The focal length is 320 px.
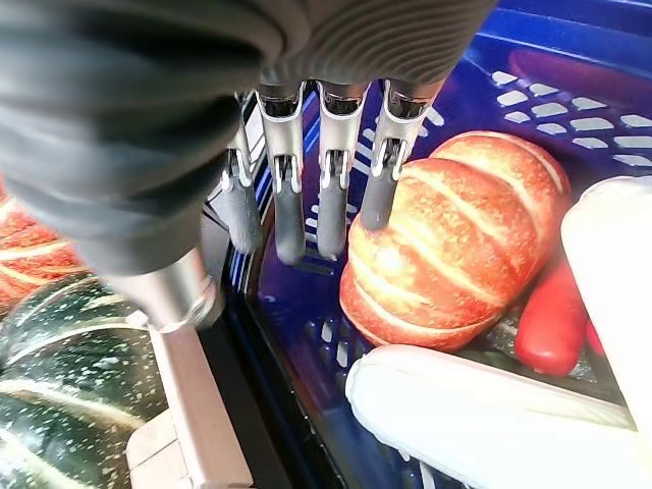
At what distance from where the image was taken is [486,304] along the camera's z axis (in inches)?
10.09

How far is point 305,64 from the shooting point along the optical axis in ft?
0.218

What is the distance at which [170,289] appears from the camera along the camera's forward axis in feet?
0.242

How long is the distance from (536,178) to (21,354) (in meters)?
0.402

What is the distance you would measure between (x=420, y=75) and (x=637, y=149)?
23.7 centimetres

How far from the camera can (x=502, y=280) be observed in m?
0.253

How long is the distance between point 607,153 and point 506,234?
0.290 ft

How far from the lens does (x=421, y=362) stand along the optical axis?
252mm

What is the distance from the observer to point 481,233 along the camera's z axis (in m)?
0.250

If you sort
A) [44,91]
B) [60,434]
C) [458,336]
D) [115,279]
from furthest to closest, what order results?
1. [458,336]
2. [60,434]
3. [115,279]
4. [44,91]

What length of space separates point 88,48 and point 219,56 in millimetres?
17

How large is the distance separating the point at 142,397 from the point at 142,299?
0.561ft

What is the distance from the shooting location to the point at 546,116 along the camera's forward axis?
0.241 meters

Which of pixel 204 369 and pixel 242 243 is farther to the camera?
pixel 204 369

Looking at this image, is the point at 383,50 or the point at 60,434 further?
the point at 60,434

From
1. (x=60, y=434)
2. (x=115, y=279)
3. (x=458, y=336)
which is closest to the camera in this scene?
(x=115, y=279)

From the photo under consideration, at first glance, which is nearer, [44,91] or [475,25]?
[44,91]

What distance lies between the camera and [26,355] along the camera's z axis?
22.6 cm

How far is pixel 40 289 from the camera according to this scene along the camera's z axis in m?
0.259

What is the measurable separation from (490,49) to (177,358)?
0.301 m

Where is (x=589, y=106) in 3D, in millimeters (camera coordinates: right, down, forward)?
(188, -102, 214)

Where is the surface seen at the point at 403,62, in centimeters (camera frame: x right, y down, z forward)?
(2.1, -4.4, 7.2)

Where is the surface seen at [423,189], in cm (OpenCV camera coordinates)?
(9.5, -5.7, 26.6)
